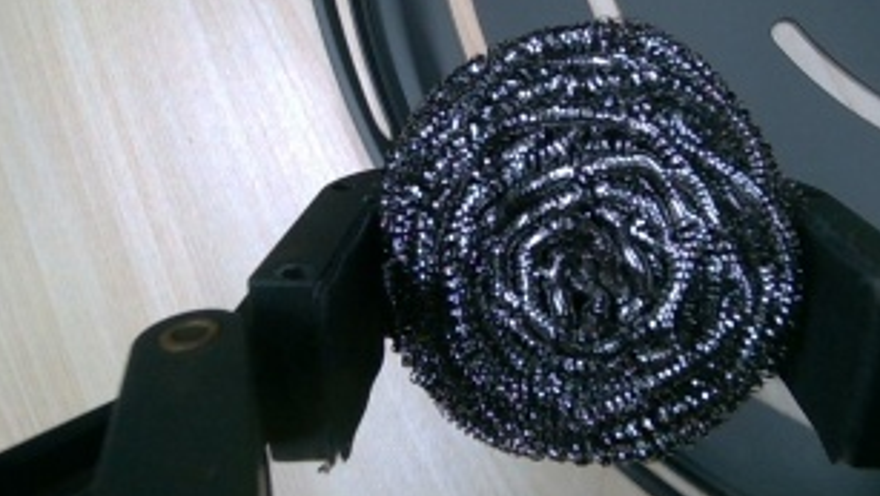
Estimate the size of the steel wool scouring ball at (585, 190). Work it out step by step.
Real size ≈ 4.7 cm
Edges: (573, 26), (607, 460)
Size in pixels = √((607 - 573)² + (460 - 26)²) = 435 px
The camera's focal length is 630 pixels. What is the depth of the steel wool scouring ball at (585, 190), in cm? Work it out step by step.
Depth = focal length × real size / size in pixels = 630 × 4.7 / 435 = 6.8 cm
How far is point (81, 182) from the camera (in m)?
0.203
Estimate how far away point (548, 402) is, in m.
0.065
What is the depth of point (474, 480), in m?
0.176
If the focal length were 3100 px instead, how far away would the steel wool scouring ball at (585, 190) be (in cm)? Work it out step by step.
Depth = focal length × real size / size in pixels = 3100 × 4.7 / 435 = 33.5 cm
